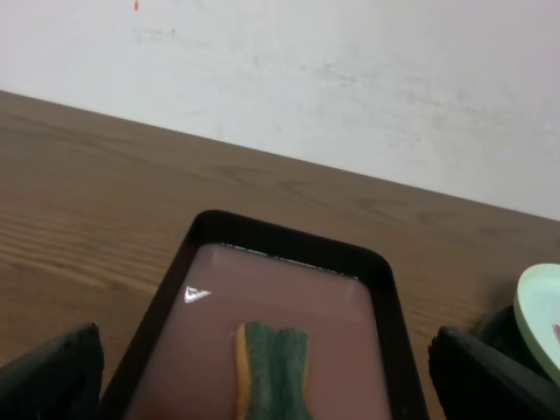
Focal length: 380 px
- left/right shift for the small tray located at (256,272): Left 11 mm
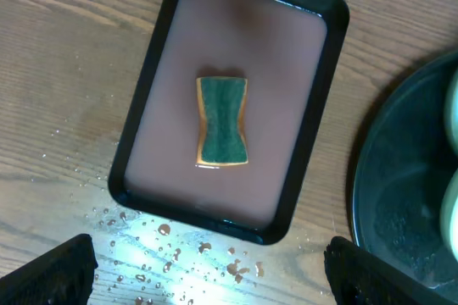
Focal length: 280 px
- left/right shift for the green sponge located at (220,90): Right 10 mm
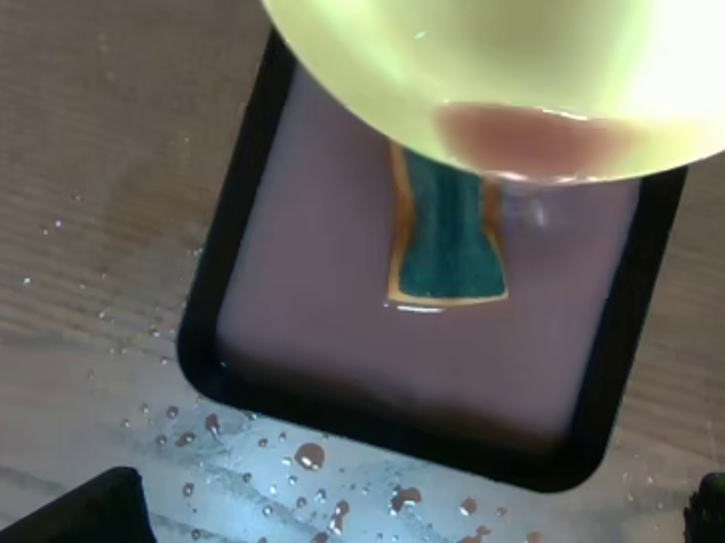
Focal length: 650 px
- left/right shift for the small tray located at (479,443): Right 29 mm
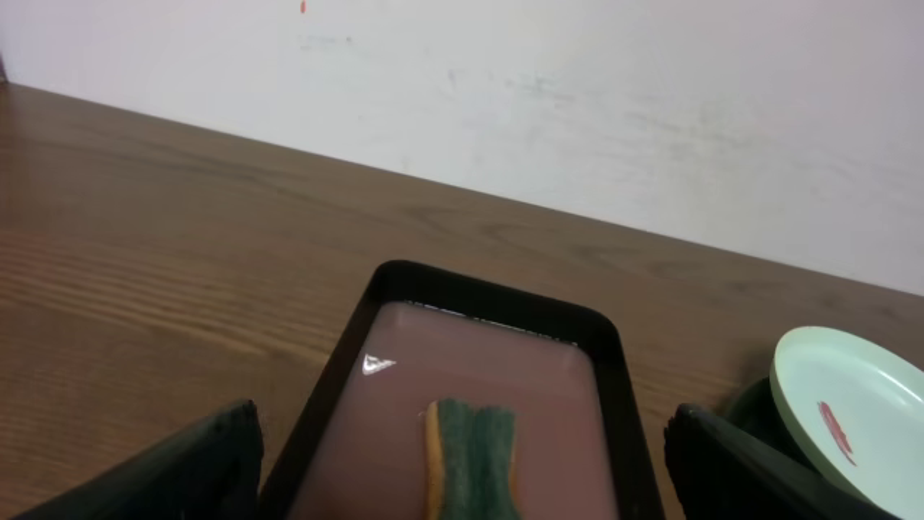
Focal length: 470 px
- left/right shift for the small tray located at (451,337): Left 11 mm
